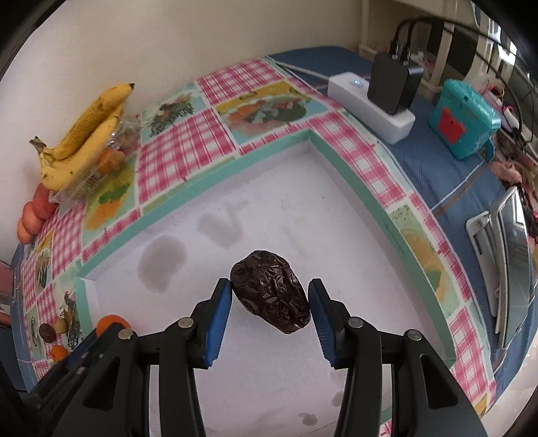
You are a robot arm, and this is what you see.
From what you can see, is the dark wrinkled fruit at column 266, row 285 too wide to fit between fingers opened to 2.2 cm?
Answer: Yes
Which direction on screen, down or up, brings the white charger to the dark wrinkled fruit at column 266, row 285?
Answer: Down
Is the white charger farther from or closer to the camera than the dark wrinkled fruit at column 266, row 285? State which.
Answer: Farther
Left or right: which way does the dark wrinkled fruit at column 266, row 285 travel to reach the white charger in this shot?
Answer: Right
